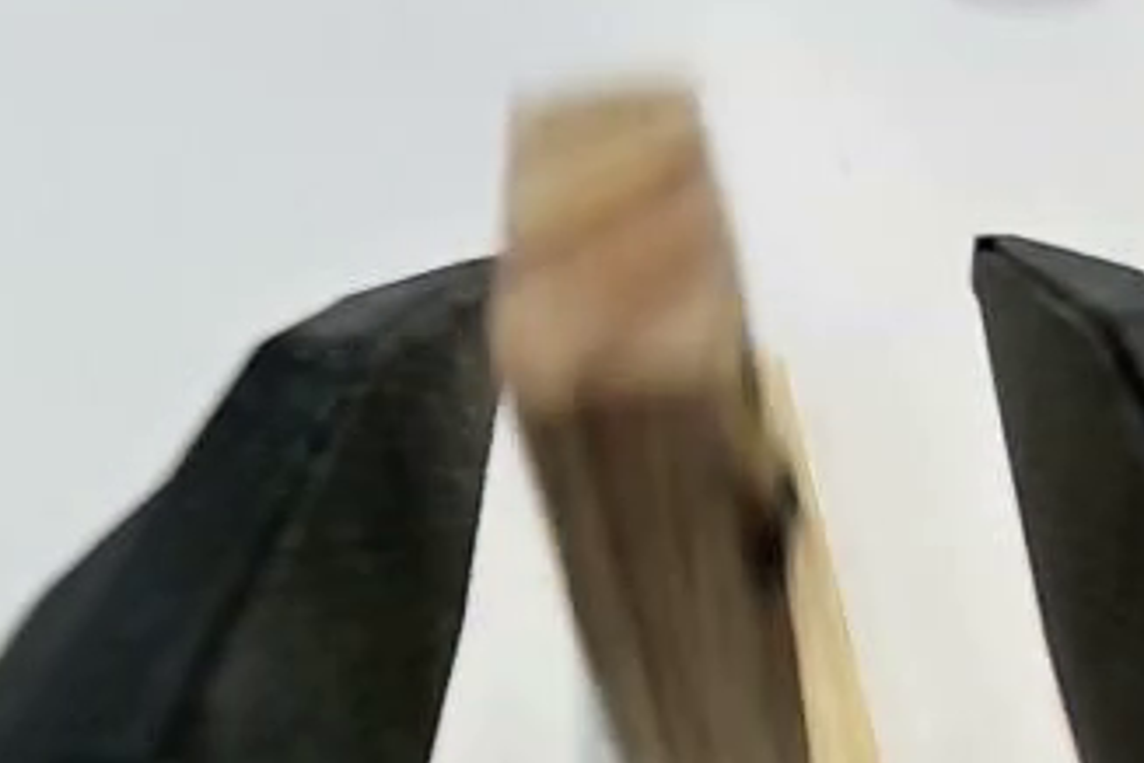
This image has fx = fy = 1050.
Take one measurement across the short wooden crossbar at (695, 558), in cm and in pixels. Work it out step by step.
True span ≈ 1.6 cm
Opposite edges: (569, 589), (793, 534)
Span in the image = sqrt((793 - 569)^2 + (589 - 534)^2) = 231 px
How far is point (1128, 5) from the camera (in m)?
0.394
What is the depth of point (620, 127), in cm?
8.7
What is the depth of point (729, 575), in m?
0.072
